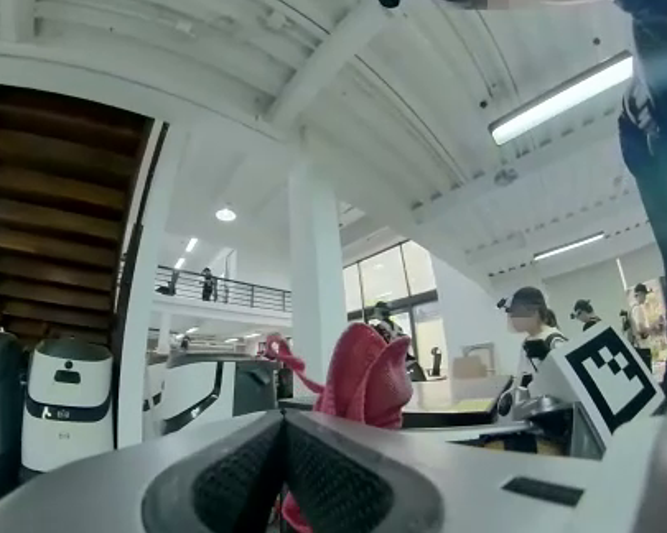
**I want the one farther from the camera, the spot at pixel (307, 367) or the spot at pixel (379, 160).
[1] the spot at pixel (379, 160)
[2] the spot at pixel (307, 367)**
1

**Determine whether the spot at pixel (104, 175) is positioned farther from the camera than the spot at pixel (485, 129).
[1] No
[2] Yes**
1

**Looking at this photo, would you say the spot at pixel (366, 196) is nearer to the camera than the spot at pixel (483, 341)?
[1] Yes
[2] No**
1

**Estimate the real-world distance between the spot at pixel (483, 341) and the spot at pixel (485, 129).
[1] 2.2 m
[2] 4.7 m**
2

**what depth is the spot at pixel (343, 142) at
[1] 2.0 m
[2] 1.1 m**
1

